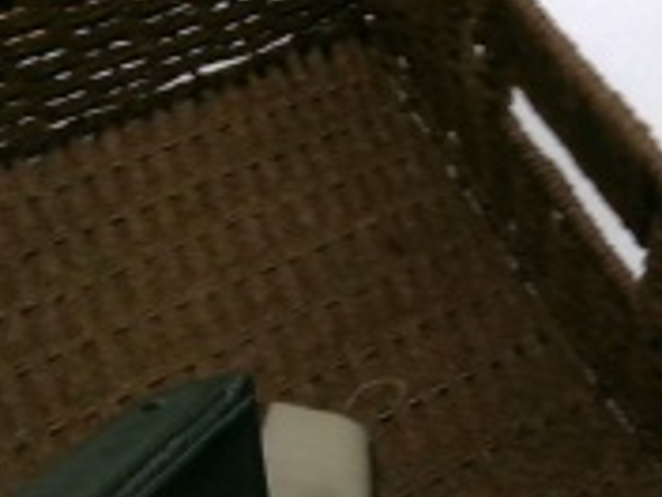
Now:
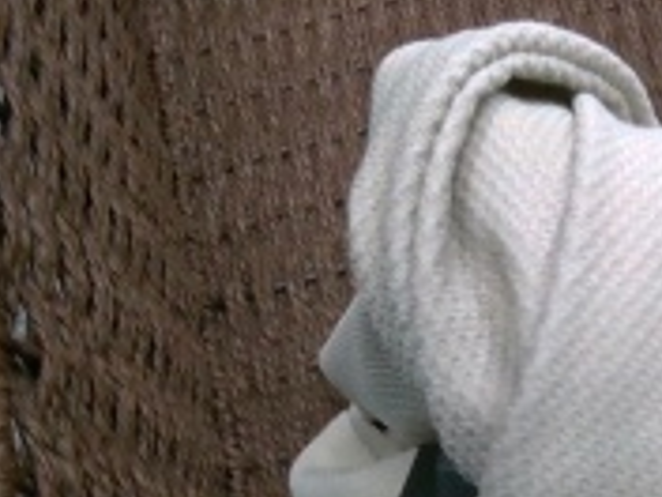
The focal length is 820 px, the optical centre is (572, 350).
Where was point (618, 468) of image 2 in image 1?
out of view
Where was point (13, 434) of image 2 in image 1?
out of view
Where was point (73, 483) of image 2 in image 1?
out of view
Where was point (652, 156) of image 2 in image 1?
moved
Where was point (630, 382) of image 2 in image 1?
out of view
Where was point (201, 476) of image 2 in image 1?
out of view
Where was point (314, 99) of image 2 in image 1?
out of view
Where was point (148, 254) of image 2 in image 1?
out of view
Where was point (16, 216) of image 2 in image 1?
out of view
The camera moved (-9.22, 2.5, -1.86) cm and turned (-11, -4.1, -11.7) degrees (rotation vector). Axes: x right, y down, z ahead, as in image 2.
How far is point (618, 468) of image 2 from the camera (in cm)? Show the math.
Match in image 1: out of view, so can't triangulate
Depth ~ 7.1 cm
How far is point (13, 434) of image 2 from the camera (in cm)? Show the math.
Match in image 1: out of view, so can't triangulate
Depth ~ 14.0 cm
